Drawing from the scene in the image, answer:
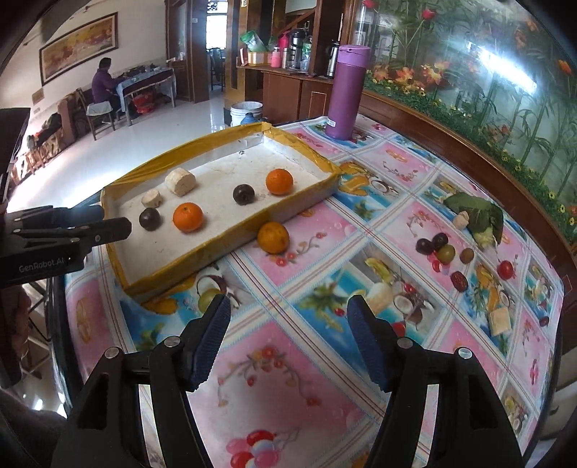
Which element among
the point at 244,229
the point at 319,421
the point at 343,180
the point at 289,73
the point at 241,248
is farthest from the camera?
the point at 289,73

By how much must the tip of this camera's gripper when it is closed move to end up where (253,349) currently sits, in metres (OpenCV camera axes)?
(-0.029, 0.056, 0.041)

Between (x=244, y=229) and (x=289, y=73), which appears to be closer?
(x=244, y=229)

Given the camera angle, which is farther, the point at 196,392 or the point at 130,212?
the point at 130,212

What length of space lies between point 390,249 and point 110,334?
32.5 centimetres

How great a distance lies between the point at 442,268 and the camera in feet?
0.779

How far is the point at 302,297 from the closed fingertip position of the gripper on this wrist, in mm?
80

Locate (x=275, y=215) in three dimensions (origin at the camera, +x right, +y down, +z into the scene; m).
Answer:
(-0.012, -0.026, 0.237)

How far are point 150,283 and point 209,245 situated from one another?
0.219ft

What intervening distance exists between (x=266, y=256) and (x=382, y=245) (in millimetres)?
140

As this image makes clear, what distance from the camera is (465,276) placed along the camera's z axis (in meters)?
0.212

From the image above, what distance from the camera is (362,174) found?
0.355 m

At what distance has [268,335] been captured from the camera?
17.9cm

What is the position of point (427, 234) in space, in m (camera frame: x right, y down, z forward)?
(0.204, -0.009, 0.275)

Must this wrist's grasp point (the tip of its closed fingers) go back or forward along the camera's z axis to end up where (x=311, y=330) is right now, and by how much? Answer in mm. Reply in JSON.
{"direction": "forward", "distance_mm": 56}

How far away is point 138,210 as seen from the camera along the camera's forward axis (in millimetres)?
260

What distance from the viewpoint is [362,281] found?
0.221 metres

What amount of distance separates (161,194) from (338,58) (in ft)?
1.350

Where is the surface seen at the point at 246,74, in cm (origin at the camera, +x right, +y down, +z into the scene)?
(-37.1, -154.1, 161.3)

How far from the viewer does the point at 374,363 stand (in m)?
0.073

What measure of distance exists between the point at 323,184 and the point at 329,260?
0.094m

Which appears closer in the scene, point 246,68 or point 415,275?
point 415,275

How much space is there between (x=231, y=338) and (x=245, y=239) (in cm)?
10.2

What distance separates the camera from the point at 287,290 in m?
0.210

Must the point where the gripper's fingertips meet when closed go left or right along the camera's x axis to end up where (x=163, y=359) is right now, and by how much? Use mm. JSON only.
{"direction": "left", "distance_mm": 45}

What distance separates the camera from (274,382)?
153mm

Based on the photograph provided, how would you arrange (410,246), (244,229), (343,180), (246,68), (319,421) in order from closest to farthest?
(319,421) → (244,229) → (410,246) → (343,180) → (246,68)
